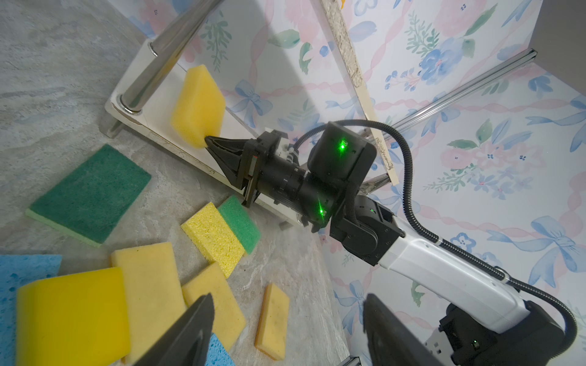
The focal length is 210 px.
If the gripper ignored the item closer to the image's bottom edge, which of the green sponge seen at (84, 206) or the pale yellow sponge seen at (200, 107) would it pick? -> the pale yellow sponge
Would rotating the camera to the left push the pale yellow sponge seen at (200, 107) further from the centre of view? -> no
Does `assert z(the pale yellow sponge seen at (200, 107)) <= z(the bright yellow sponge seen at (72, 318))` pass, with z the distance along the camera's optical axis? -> no
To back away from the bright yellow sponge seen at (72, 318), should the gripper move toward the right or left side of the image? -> right
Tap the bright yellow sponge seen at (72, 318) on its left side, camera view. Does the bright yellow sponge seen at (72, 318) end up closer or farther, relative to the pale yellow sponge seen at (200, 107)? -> closer
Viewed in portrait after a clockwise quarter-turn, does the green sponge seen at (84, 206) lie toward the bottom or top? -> top
